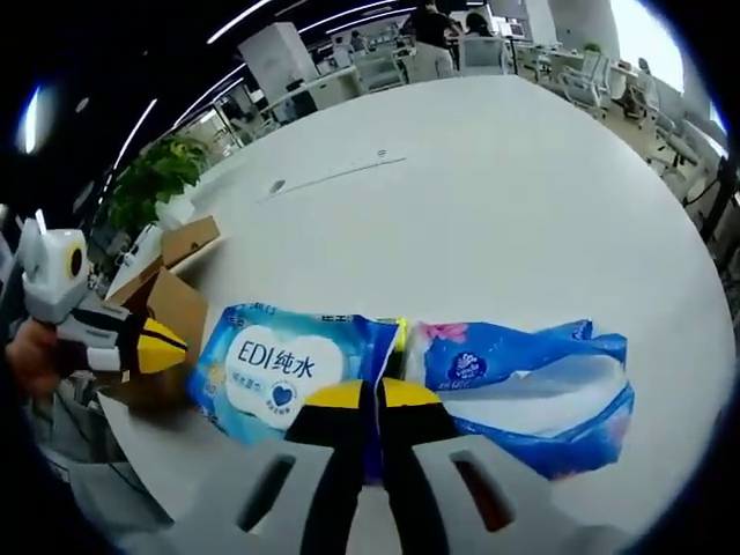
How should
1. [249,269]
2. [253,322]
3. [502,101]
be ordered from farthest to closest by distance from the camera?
[502,101] > [249,269] > [253,322]

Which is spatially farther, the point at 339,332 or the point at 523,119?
the point at 523,119

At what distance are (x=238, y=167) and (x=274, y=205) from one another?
1.591 ft

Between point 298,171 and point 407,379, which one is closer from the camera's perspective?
point 407,379

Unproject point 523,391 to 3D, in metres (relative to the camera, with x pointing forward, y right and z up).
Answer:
(0.083, 0.067, -0.052)

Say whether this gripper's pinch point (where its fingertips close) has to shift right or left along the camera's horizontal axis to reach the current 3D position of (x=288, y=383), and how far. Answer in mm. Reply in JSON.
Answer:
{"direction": "left", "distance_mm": 65}

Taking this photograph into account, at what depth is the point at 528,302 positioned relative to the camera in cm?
15.6

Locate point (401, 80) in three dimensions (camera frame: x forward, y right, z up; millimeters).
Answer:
(2016, 333, 2089)

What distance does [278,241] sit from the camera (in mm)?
308

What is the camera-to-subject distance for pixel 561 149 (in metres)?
0.24

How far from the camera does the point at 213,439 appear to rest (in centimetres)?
16.4

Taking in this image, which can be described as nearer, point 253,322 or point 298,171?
point 253,322

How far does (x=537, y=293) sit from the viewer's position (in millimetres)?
157

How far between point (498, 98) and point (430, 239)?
47.4cm

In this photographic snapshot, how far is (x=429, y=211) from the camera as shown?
0.25 meters

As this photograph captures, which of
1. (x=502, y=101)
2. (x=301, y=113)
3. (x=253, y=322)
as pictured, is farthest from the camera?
(x=301, y=113)

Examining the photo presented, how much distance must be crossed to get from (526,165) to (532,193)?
0.06 m

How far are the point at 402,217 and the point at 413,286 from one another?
87 millimetres

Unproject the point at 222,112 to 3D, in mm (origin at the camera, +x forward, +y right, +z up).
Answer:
(4070, -3551, 3840)

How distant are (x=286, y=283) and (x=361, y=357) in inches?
5.90

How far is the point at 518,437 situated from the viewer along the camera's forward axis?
0.225 ft

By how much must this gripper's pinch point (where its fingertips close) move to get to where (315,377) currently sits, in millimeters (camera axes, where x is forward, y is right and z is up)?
(13, -46, -10)

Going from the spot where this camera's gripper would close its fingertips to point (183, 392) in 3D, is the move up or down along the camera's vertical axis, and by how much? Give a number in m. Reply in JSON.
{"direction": "down", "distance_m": 0.082}

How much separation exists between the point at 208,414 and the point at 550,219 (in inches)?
14.03

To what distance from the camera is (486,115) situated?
0.35 metres

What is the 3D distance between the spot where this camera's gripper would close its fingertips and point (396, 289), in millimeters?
87

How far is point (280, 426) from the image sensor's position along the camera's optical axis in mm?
124
